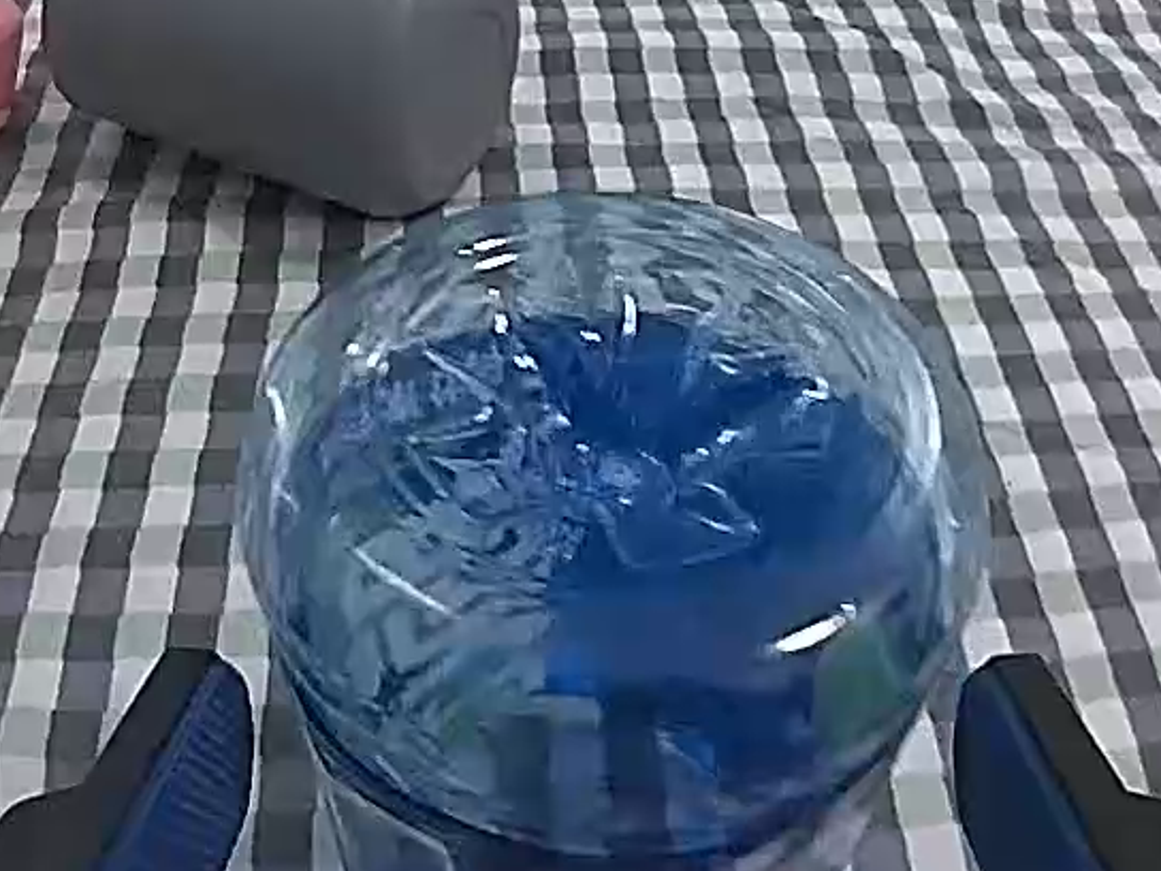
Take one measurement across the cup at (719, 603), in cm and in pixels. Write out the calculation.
Actual size ≈ 6.5 cm
Endpoints: (302, 726), (982, 527)
Size in the image = √((982 − 302)² + (726 − 527)²) = 709 px
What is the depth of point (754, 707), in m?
0.102
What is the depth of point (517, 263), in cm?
12.8
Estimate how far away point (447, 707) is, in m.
0.103
